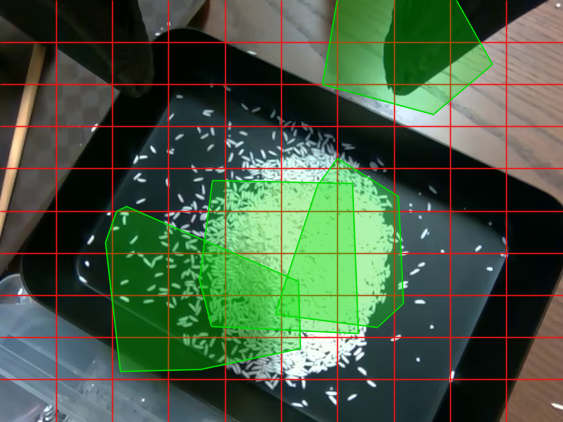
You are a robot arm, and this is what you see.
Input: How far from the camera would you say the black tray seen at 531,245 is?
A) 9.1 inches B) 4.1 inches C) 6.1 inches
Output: A
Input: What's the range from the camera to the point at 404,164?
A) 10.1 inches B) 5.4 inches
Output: A
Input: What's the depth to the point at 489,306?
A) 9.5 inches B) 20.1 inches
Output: A
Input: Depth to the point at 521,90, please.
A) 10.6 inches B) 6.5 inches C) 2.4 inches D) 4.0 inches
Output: A
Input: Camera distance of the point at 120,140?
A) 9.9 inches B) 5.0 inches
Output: A
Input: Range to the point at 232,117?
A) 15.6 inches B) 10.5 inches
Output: B
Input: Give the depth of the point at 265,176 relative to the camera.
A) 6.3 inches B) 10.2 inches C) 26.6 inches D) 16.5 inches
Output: B
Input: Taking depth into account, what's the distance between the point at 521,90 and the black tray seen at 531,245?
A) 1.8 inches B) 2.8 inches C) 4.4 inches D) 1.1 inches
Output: C
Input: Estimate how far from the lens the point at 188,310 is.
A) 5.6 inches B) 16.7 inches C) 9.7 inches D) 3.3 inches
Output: C
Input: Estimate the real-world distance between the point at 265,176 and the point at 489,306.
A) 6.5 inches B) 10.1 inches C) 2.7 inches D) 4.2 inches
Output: A
